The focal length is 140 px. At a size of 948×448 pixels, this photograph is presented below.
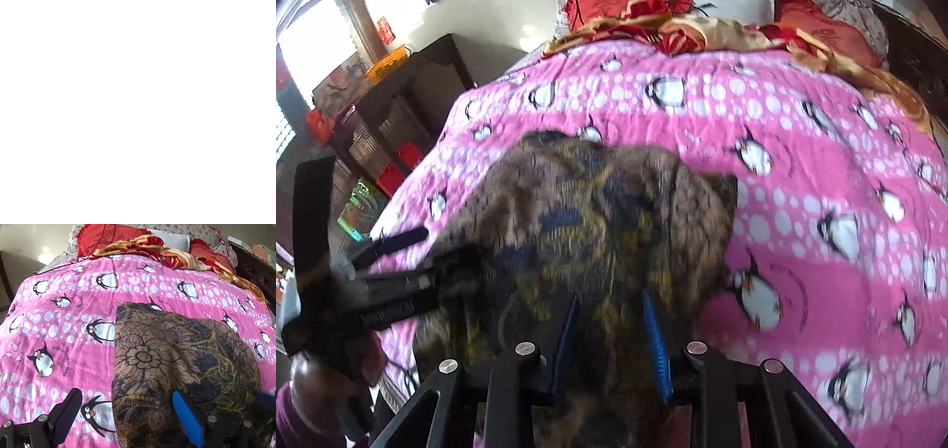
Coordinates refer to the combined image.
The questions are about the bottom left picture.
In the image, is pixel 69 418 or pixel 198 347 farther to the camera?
pixel 198 347

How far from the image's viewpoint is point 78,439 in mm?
111

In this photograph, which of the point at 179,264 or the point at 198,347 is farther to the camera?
the point at 179,264

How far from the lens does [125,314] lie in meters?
0.198

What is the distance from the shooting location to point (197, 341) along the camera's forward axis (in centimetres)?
17.6

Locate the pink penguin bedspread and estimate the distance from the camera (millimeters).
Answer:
(61, 335), 199 millimeters

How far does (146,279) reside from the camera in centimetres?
29.8

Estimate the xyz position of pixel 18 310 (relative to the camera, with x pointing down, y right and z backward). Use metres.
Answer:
(-0.077, -0.299, -0.245)

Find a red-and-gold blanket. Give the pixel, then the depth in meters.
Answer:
(177, 255), 0.378 meters

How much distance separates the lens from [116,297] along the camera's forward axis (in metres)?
0.281

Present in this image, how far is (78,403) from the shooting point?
0.094 metres

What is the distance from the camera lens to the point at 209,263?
47.7 centimetres

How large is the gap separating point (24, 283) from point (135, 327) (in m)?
0.384

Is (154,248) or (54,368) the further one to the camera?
(154,248)

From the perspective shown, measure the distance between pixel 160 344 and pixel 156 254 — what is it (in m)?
0.352

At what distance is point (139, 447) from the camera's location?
75 mm

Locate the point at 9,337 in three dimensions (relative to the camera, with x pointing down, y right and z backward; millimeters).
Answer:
(-7, -232, -168)

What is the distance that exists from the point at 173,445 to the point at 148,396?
0.158 ft

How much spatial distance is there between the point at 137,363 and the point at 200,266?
0.476 metres
